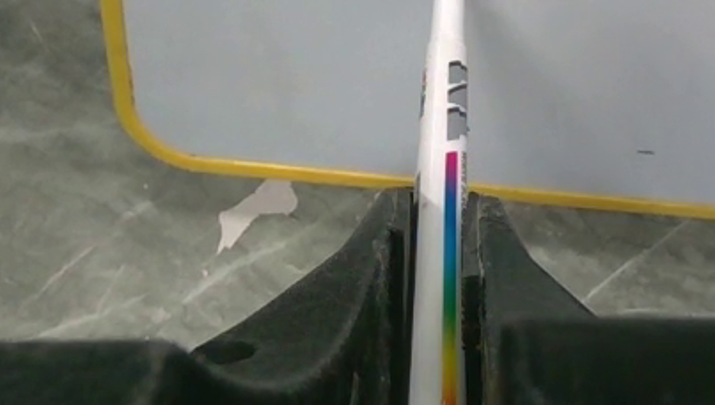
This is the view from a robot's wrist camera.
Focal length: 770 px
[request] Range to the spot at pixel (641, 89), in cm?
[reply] 23.5 cm
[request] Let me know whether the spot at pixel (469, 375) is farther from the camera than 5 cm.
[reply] Yes
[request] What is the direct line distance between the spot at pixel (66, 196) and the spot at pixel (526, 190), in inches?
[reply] 6.4 in
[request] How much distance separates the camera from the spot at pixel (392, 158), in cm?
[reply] 26.3 cm
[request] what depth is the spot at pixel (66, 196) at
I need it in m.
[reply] 0.292 m
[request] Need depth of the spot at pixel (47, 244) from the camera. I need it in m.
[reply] 0.291 m
